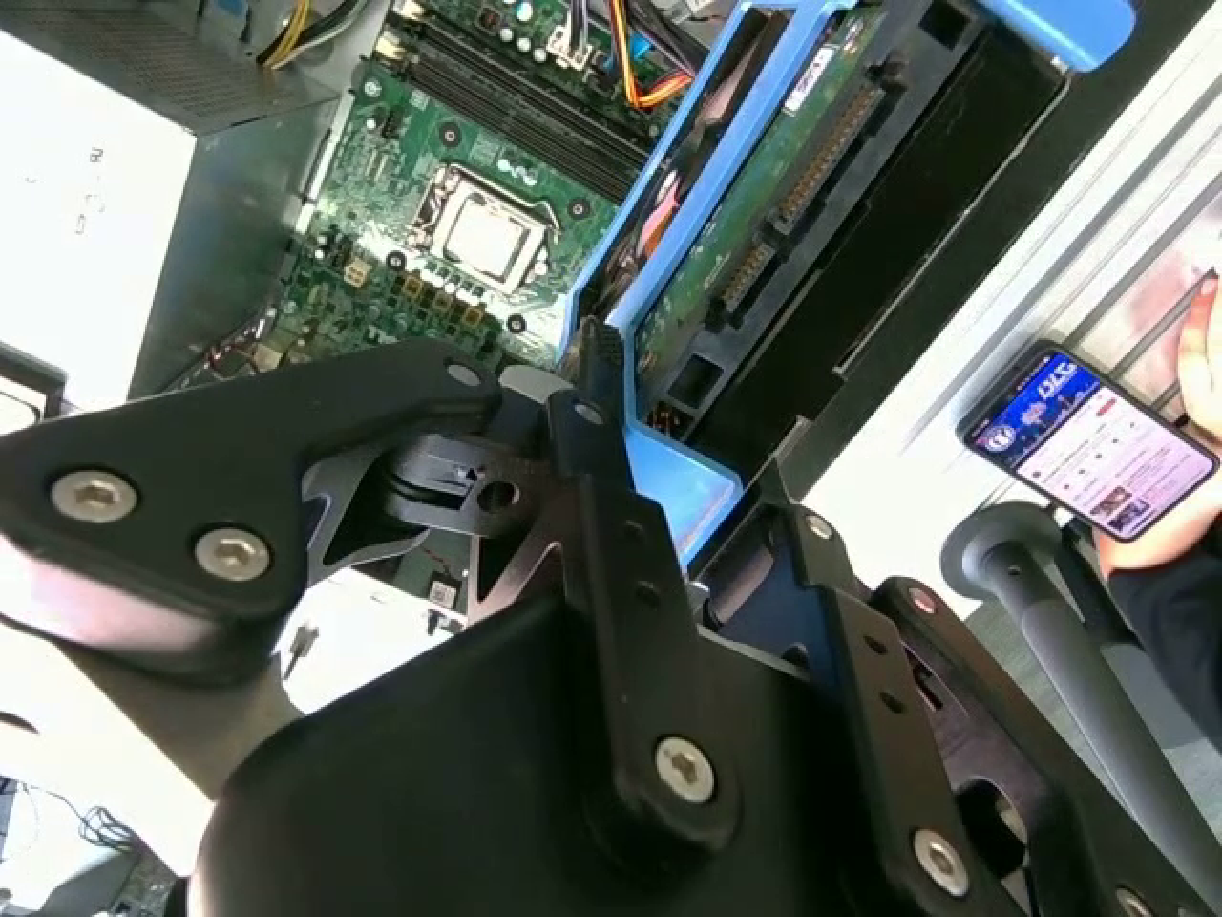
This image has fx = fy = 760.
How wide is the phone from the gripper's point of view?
8.1 centimeters
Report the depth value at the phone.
46.2 centimeters
